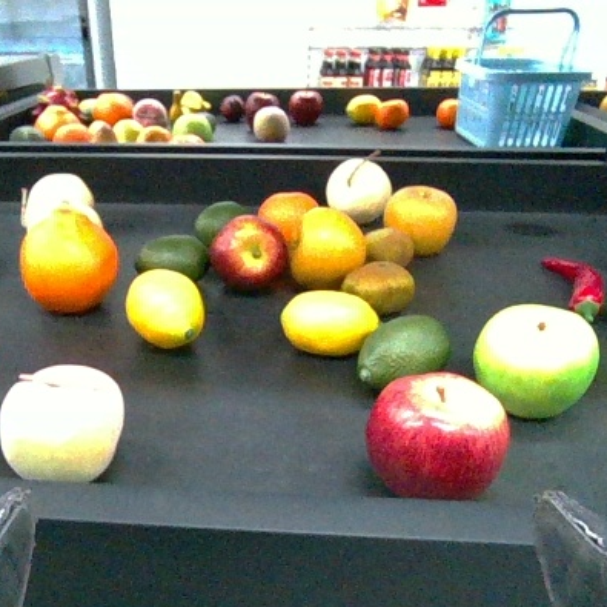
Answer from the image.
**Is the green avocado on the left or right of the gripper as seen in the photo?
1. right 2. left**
1

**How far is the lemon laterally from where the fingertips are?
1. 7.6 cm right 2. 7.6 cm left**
1

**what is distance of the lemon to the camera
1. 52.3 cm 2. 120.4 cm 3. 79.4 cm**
1

